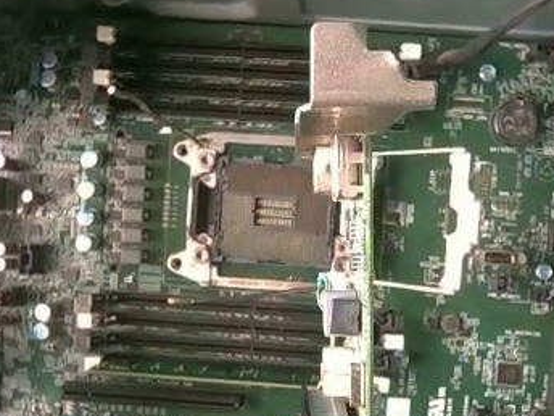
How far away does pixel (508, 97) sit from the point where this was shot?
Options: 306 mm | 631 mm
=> 306 mm
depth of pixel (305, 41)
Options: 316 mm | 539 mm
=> 316 mm
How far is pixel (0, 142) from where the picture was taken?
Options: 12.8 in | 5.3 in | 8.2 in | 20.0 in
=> 12.8 in
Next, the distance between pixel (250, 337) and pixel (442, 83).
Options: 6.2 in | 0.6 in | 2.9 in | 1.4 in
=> 6.2 in
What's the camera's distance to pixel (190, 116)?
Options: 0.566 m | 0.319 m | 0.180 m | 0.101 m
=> 0.319 m
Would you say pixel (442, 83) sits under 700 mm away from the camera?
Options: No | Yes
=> Yes
